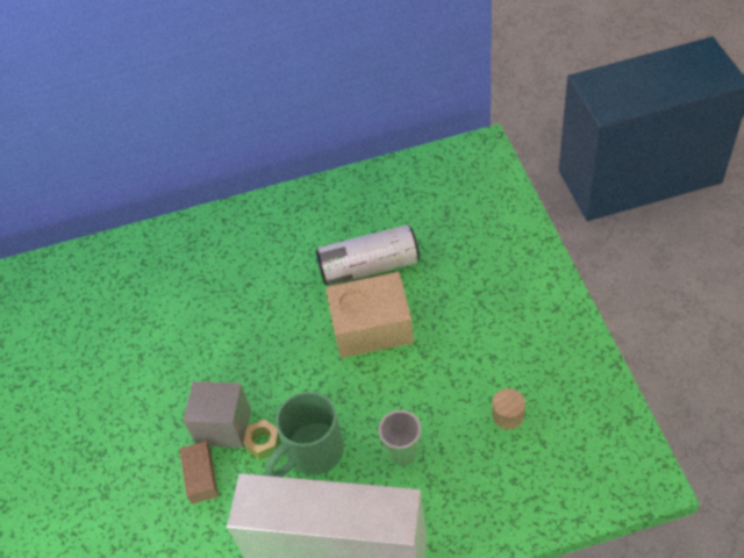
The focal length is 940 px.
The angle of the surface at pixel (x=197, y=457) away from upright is 90°.
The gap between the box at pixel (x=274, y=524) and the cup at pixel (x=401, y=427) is 3.0 inches.
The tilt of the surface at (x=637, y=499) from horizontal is 0°.
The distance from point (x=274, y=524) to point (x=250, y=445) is 7.7 inches.
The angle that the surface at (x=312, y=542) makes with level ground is 90°.
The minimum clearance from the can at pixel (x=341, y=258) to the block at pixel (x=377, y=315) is 1.1 inches.
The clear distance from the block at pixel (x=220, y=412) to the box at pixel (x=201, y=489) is 0.2 inches.
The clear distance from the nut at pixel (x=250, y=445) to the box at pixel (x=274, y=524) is 3.2 inches.
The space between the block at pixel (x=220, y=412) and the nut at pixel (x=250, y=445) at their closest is 0.2 inches.
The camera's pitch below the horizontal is 54°.
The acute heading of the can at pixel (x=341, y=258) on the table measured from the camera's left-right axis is 14°.
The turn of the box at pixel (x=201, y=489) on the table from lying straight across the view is 76°.
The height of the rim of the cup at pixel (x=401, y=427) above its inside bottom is 2.5 inches.
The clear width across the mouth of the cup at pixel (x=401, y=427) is 1.7 inches.
